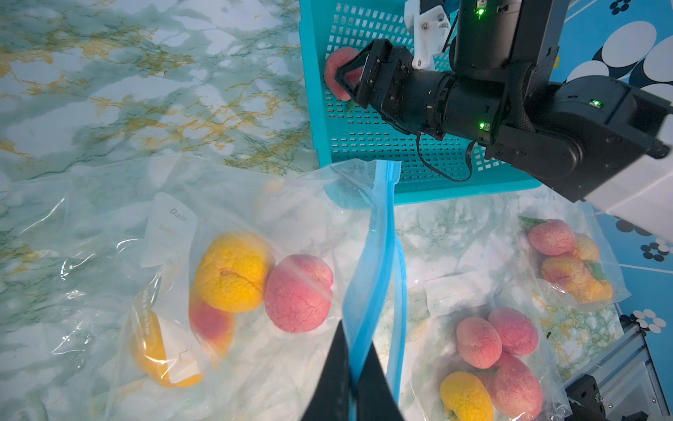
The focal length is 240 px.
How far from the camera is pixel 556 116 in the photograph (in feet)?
0.547

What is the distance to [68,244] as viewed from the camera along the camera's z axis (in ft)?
0.794

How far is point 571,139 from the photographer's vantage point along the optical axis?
0.161 metres

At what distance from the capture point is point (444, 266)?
39.3 centimetres

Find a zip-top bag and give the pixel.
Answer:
[291,204]

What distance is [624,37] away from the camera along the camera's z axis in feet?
1.606

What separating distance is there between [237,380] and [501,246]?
1.525 feet

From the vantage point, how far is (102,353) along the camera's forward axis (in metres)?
0.235

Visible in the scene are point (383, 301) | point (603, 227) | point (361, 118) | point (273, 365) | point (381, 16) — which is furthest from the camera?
point (603, 227)

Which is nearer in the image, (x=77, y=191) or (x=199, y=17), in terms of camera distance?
(x=77, y=191)

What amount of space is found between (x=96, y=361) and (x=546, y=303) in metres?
0.635

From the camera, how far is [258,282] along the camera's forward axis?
22.1 cm

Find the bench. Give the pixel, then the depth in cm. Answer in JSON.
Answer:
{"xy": [109, 91], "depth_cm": 27.9}

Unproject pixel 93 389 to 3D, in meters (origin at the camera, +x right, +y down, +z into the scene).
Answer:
(-0.247, 0.174, 0.229)

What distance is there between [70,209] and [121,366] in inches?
6.35

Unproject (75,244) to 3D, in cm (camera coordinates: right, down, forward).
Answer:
(-28.3, 4.5, 24.4)

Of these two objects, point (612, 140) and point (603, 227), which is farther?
point (603, 227)

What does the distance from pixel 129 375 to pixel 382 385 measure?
0.312 m

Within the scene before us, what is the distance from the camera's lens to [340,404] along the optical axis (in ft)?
0.191
